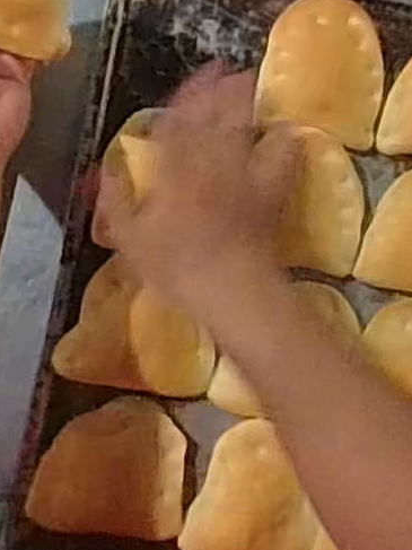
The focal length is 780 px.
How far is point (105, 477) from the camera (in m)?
0.511
